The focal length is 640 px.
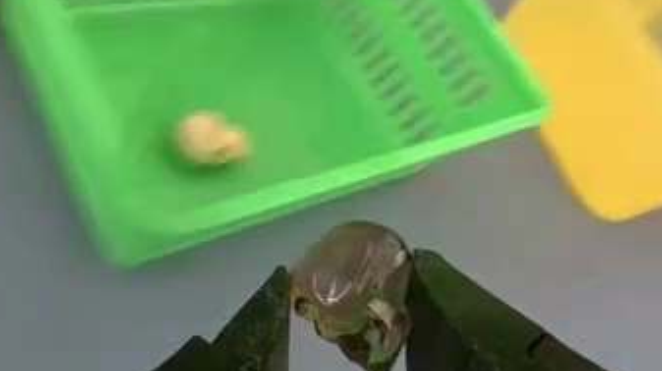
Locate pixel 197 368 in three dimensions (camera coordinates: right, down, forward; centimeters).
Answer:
(-1.4, 1.9, 6.6)

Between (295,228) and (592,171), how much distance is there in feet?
0.499

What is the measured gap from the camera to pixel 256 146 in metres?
0.213

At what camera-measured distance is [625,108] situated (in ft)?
0.903

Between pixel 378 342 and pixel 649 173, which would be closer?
pixel 378 342

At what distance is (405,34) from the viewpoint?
0.789ft

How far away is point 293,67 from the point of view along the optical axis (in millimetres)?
242

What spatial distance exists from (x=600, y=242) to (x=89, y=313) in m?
0.229

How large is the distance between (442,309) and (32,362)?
10.9cm

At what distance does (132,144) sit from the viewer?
18.7 cm

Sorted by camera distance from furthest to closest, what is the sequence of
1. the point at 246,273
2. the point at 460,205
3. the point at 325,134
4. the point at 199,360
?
the point at 460,205 → the point at 325,134 → the point at 246,273 → the point at 199,360

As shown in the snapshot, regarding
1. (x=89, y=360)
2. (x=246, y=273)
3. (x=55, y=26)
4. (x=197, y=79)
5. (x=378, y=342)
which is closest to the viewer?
(x=378, y=342)

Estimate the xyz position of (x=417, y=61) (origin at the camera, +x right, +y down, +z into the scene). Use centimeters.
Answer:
(3.1, -4.6, 24.0)

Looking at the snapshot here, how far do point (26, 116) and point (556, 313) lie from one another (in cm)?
20.6

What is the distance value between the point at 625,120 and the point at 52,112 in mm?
225

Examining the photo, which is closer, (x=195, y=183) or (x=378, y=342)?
(x=378, y=342)

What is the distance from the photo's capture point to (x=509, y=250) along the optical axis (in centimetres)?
26.2

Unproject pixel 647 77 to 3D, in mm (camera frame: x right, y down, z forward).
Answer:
(124, -43, 265)

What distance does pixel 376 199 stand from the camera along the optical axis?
0.235m

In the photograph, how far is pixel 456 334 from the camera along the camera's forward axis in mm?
78

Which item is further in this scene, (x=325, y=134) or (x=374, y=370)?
(x=325, y=134)

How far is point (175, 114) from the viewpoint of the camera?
0.202 metres
